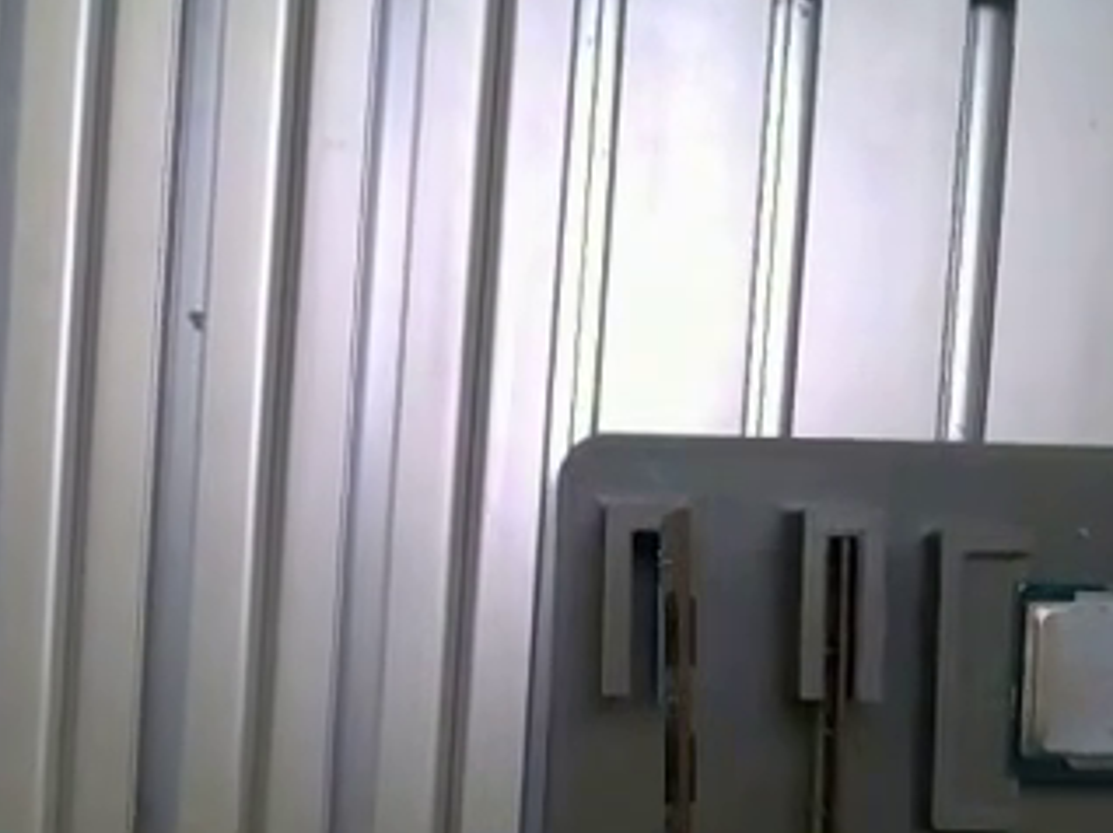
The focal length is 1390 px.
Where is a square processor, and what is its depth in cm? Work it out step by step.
Pixel: (1107, 656)
Endpoints: (1104, 782), (1111, 589)
Span in pixels = sqrt((1111 - 1104)^2 + (782 - 589)^2) = 193 px
Physical span ≈ 3.6 cm
Depth = focal length * physical span / span in pixels = 1390 * 3.6 / 193 = 25.9 cm
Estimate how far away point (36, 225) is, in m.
0.274
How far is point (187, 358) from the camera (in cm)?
27.5
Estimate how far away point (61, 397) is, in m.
0.274
